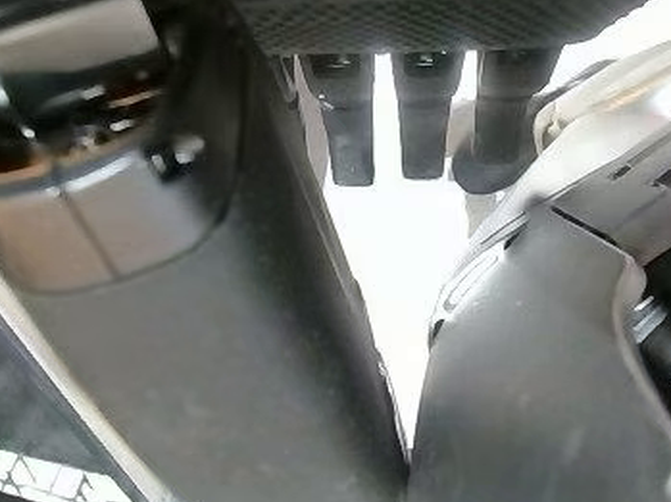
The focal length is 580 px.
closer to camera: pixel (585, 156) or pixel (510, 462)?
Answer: pixel (510, 462)
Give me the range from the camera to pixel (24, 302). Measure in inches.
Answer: 2.4
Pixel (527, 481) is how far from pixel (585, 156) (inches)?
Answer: 4.4
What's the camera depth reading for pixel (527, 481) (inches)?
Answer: 2.8
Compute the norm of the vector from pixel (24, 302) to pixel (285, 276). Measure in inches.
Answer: 1.0
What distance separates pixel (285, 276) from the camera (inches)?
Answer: 2.4
